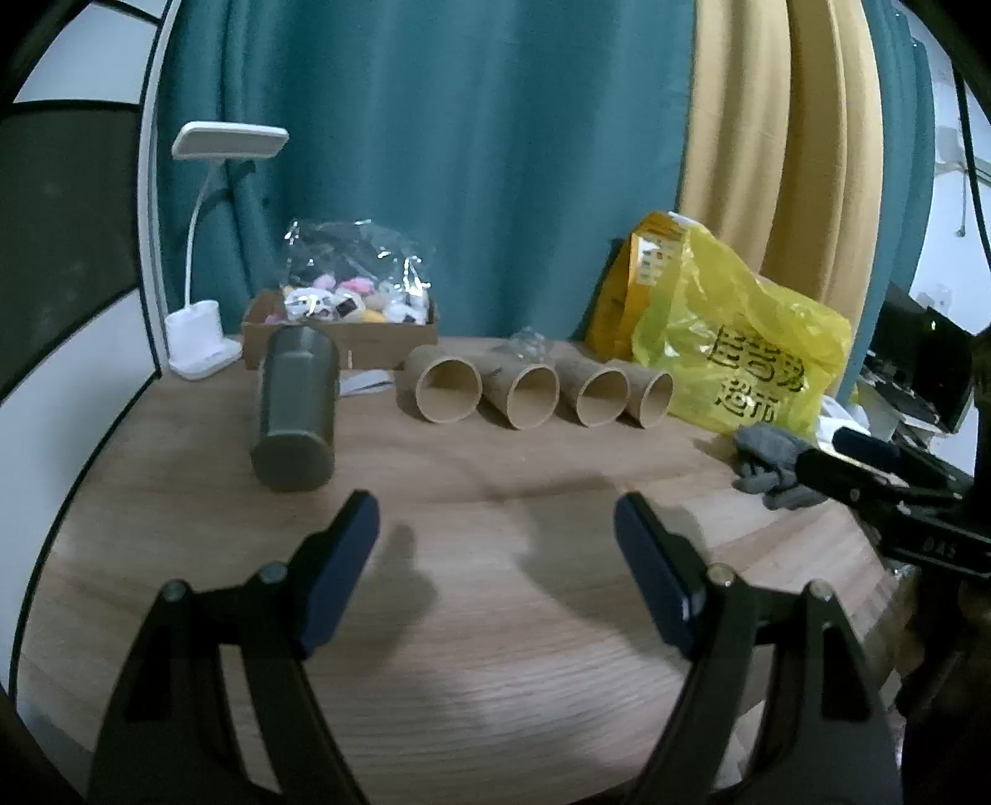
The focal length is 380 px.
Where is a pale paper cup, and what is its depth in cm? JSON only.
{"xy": [534, 387], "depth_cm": 42.2}
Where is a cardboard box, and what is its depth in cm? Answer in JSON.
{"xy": [366, 345], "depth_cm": 43.9}
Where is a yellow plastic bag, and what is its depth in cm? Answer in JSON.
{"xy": [748, 350], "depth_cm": 43.7}
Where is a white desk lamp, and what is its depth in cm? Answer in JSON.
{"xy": [201, 350], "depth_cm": 39.4}
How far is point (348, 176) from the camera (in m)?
0.411
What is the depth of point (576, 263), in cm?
55.4
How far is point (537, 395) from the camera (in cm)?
42.5
